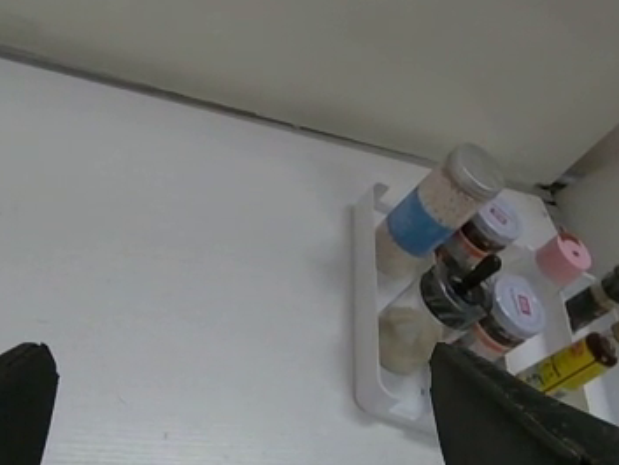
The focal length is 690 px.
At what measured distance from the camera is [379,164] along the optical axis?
0.84 metres

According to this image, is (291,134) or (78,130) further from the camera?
(291,134)

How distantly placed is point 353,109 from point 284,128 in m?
0.09

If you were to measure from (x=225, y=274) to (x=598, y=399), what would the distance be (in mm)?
468

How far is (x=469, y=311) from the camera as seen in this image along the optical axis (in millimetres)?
581

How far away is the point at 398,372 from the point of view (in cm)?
64.1

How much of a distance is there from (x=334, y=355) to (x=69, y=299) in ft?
0.79

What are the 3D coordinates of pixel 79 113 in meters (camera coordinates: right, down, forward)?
(-0.213, -0.110, 0.630)

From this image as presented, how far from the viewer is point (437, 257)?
2.396 feet

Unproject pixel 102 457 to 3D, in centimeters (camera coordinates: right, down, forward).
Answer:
(-14.1, 15.3, 45.0)

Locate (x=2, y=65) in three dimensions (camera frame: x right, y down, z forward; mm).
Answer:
(-279, -151, 615)

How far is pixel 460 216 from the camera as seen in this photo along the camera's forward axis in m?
0.65

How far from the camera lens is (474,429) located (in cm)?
11.8

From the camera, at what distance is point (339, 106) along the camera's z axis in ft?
2.66

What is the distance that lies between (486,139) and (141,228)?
0.53m

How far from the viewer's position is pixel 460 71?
2.672 feet

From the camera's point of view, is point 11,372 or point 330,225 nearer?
point 11,372

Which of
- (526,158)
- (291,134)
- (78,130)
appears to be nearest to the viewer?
(78,130)

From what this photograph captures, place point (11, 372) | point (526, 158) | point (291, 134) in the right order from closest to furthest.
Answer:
point (11, 372) < point (291, 134) < point (526, 158)

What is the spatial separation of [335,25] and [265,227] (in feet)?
0.73

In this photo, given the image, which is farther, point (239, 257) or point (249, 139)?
point (249, 139)

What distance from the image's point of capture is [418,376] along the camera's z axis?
65.1cm

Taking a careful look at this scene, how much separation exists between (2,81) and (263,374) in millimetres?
348
